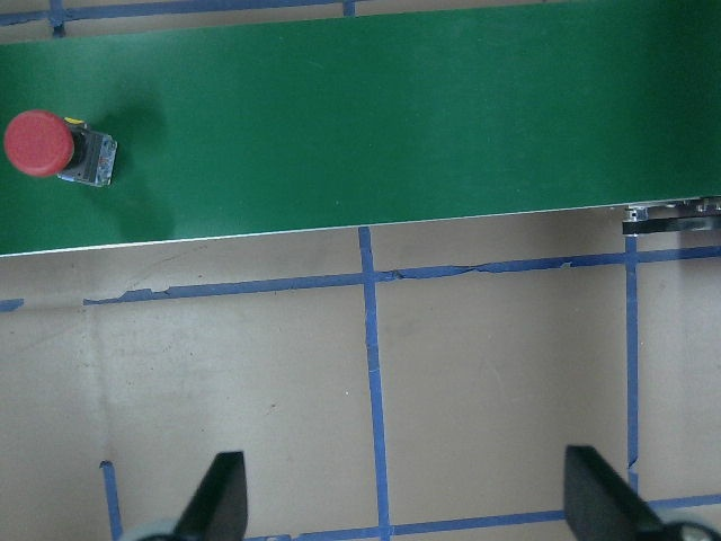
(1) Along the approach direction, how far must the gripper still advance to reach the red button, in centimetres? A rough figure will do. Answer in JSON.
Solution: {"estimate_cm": 17}
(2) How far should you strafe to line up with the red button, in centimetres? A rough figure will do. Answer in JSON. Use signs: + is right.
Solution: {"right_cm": -21}
